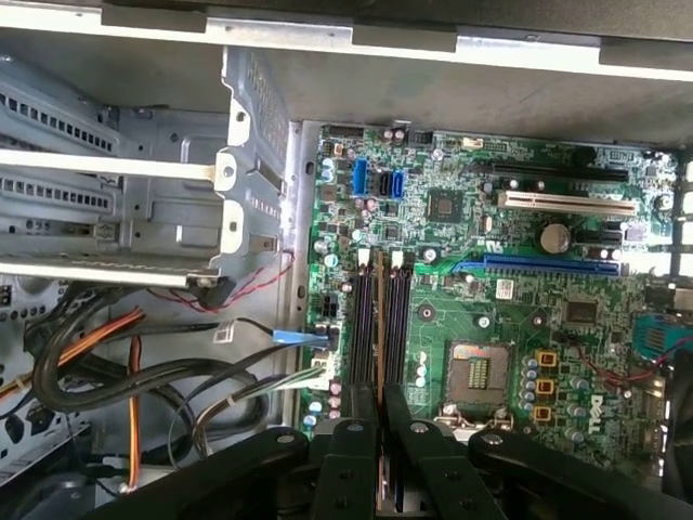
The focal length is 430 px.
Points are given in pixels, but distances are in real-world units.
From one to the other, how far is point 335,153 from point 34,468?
253 mm

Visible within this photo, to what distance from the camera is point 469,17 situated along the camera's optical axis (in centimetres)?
12.6

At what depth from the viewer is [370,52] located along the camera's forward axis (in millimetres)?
131

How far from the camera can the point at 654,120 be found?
24.1 cm

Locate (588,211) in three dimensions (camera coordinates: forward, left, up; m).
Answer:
(0.272, -0.155, 0.034)

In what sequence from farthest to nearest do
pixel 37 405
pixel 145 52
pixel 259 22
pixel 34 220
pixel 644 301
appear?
pixel 644 301 > pixel 37 405 > pixel 34 220 > pixel 145 52 > pixel 259 22

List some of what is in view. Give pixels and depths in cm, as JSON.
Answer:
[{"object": "green board", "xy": [520, 283], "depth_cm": 28.7}]

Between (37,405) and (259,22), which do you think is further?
(37,405)

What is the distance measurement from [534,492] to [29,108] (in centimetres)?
25.5

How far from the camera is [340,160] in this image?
0.920 ft

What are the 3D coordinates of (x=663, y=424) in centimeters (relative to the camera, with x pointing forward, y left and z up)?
(28.5, -21.3, -10.7)

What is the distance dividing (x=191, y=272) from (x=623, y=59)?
0.16 metres

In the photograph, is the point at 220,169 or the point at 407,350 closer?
the point at 220,169

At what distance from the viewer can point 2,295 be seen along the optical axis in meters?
0.22

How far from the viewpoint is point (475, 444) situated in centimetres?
10.6

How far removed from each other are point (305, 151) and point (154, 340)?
6.56 inches

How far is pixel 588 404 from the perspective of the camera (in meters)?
0.29

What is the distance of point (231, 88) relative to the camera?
14.1 cm
